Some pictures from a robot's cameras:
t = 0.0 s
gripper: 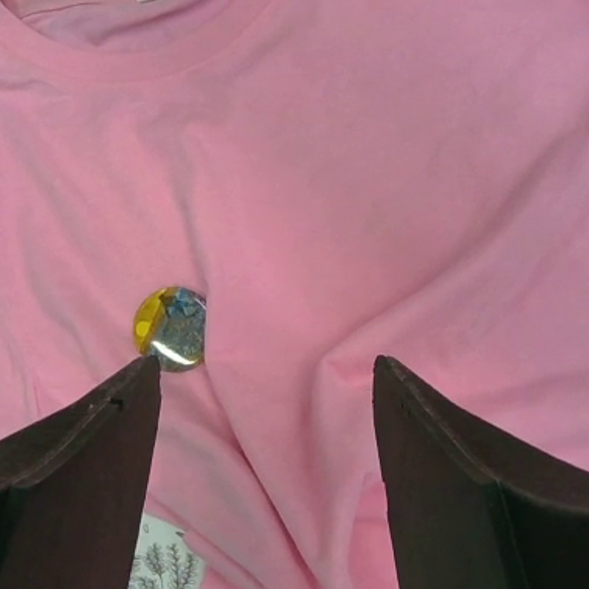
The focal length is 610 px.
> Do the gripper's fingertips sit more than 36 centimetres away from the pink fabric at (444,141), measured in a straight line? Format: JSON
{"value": false}
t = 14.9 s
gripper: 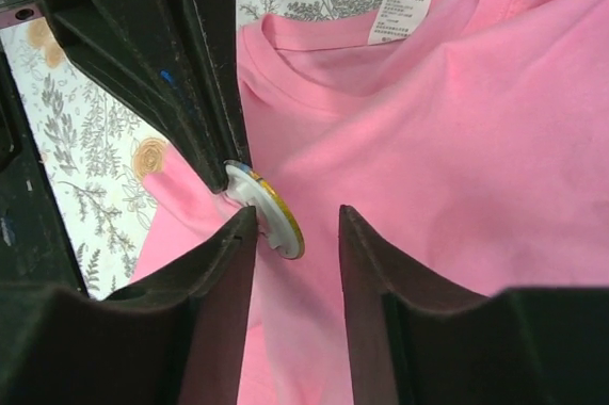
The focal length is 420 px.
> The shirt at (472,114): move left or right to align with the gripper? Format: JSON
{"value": "left"}
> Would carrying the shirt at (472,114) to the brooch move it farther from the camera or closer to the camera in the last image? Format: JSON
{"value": "closer"}
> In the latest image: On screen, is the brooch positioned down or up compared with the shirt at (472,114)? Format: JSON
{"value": "down"}
